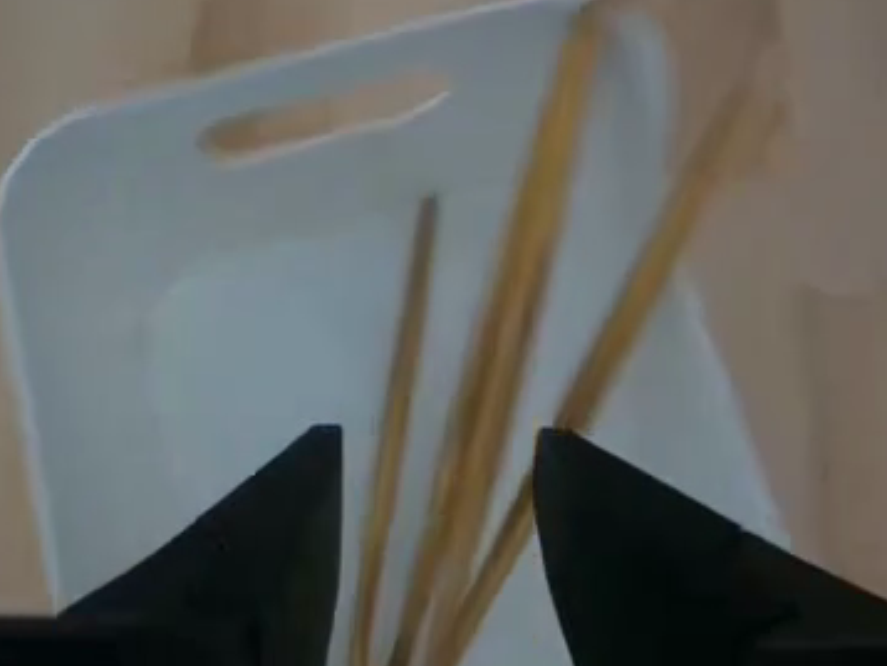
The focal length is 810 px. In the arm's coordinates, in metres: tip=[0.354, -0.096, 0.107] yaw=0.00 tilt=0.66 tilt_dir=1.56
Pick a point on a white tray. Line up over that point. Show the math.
White tray: pixel (201, 273)
Where the gripper would land: (414, 533)
Error right in the image ≈ -0.061 m
Error up in the image ≈ 0.073 m
Image right, in the arm's axes = (cos(yaw), sin(yaw)) = (cos(0.00), sin(0.00)) = (1.000, 0.000)
Image up, in the arm's axes = (-sin(yaw), cos(yaw)) = (0.000, 1.000)
Move = error right × image right + error up × image up = -0.061 × (1.000, 0.000) + 0.073 × (0.000, 1.000) = (-0.061, 0.073) m
Target = tip + move = (0.354, -0.096) + (-0.061, 0.073) = (0.293, -0.023) m
Length of the move = √((-0.061)² + 0.073²) = 0.095 m
Already lined up (within 0.02 m)? 0.095 ≥ 0.02, so no
